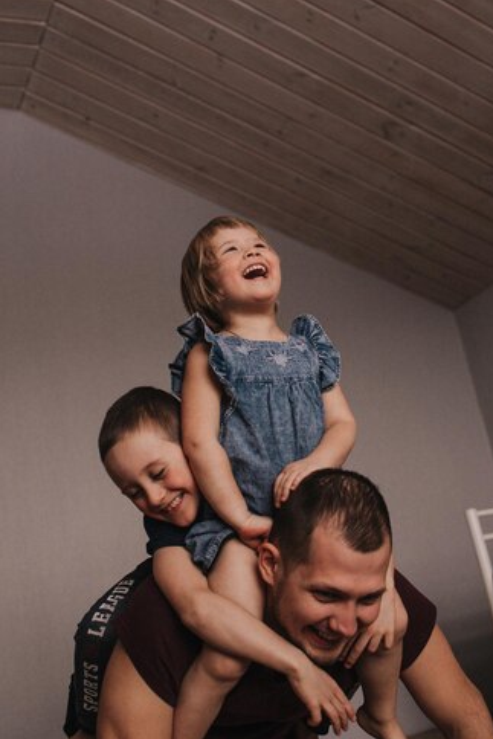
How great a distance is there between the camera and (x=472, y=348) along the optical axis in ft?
15.4

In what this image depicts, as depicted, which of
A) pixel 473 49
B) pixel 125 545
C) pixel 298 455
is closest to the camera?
pixel 298 455

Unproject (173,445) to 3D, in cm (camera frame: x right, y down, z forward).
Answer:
(-12, 12, 156)

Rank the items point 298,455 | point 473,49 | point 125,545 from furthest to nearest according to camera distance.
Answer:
point 125,545 > point 473,49 > point 298,455

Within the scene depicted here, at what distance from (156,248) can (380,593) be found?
121 inches

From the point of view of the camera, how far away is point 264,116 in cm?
363

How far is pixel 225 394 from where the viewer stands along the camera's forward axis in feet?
5.14

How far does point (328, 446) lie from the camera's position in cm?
154

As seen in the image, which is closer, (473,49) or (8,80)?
(473,49)

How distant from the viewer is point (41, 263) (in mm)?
4016

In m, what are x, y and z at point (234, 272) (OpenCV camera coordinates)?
(-0.02, -0.16, 1.62)

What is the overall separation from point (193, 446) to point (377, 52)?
2113 mm

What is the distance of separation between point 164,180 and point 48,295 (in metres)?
0.78

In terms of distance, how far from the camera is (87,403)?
390 centimetres

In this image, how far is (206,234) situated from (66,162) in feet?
8.92

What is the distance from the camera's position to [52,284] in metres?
4.01

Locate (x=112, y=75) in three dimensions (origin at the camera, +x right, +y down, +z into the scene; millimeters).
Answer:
(-503, -1100, 3687)

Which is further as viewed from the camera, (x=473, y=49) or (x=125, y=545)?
(x=125, y=545)

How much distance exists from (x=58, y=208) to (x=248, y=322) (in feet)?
8.76

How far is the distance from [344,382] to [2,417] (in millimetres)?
1508

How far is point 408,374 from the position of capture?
458cm

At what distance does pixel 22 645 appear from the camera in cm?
356
